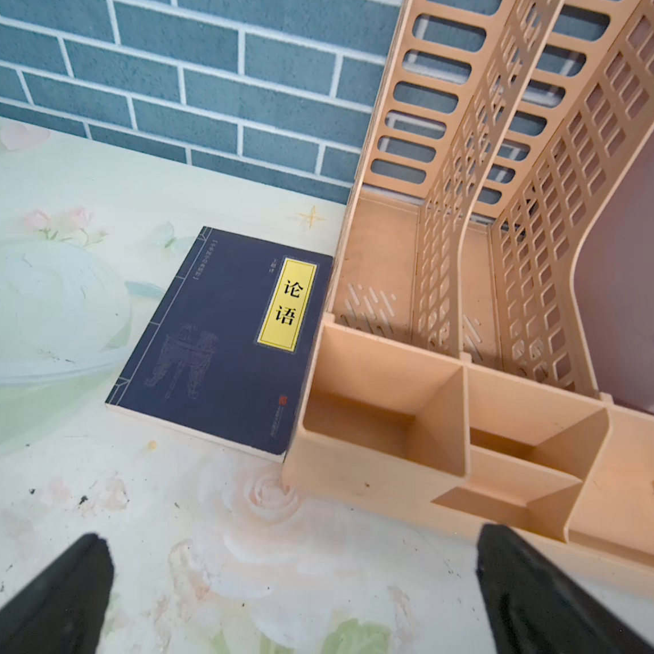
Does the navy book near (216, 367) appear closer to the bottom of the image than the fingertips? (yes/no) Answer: No
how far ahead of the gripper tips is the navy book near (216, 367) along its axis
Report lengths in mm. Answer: 188 millimetres
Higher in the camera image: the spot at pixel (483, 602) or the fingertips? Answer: The fingertips
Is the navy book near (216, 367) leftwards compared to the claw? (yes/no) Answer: Yes
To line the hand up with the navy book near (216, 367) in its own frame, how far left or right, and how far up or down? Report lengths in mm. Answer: 54 millimetres left, 72 millimetres down
